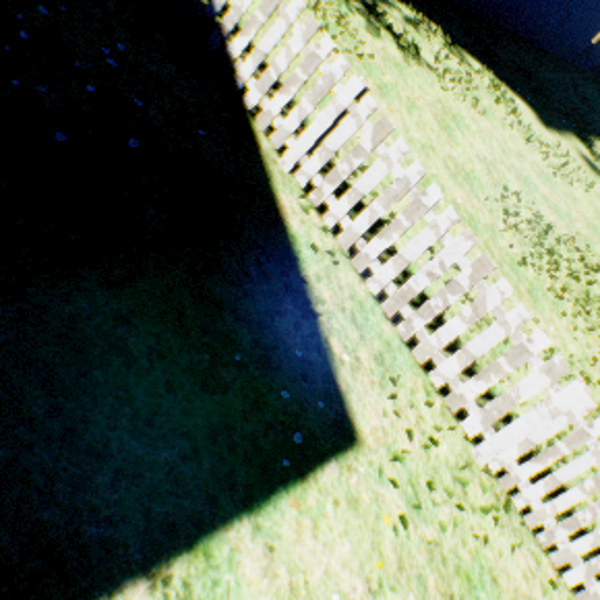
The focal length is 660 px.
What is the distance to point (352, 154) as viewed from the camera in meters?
6.49

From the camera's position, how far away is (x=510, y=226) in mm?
10104

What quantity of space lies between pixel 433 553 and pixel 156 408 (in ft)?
7.77

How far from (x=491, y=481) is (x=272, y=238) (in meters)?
3.03

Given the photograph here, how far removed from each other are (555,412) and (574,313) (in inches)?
180

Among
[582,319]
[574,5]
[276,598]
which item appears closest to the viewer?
[276,598]

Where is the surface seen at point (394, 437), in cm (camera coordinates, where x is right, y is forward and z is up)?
(83, 565, -115)

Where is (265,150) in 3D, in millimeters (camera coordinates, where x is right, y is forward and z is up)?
(-305, 7095, 1594)

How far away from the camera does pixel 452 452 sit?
19.6ft

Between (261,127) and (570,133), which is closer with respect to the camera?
(261,127)

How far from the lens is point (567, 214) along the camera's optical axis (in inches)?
501

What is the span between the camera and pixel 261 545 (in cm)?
437

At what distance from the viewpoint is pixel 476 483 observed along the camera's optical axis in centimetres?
594

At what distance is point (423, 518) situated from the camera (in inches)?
208

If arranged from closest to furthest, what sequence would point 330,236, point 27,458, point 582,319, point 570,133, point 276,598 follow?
1. point 27,458
2. point 276,598
3. point 330,236
4. point 582,319
5. point 570,133

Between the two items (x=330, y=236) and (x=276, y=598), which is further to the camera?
(x=330, y=236)

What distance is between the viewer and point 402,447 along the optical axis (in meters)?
5.63

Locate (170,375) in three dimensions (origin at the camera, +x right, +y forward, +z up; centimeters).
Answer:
(-80, 473, -48)

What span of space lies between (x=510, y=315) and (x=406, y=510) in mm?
1851

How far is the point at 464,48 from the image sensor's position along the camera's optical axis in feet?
50.7

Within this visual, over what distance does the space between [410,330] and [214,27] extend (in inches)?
157

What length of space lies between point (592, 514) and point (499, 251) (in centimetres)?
467

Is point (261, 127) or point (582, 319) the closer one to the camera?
point (261, 127)
